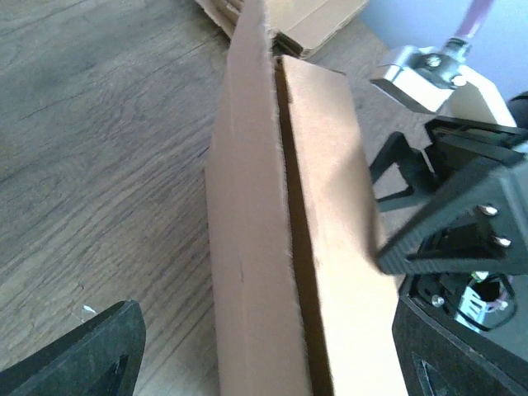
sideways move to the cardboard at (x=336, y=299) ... 3.6 cm to the right
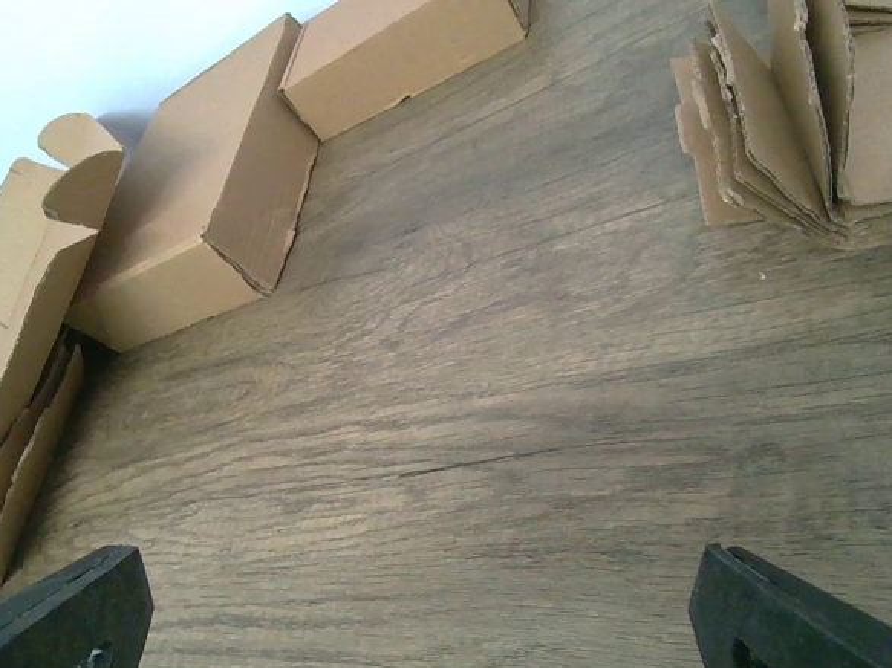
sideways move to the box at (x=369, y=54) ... 3.7 cm to the left
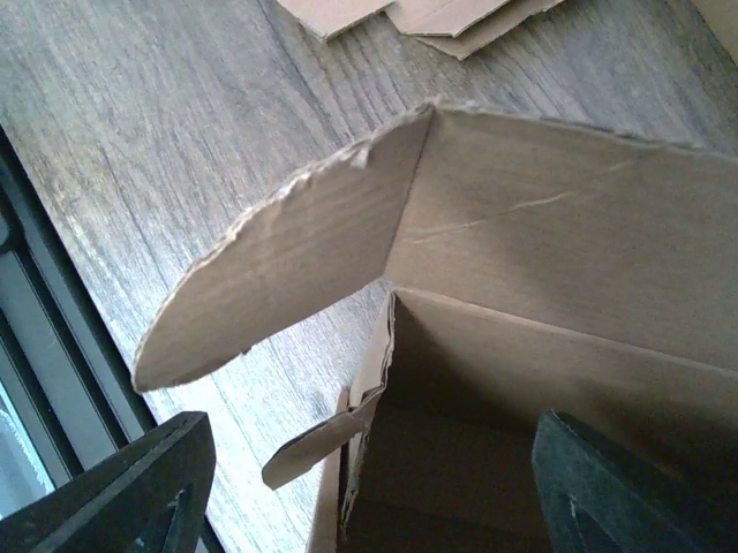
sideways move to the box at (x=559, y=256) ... 3.3 cm to the right
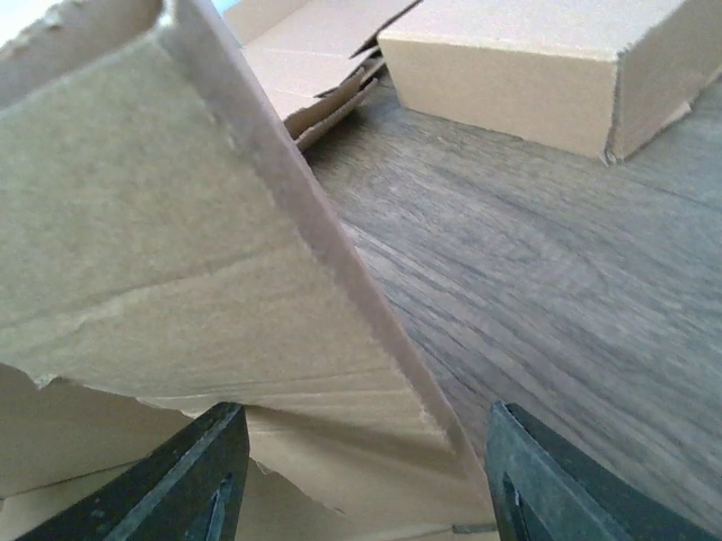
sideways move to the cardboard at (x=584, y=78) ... 10.9 cm to the right
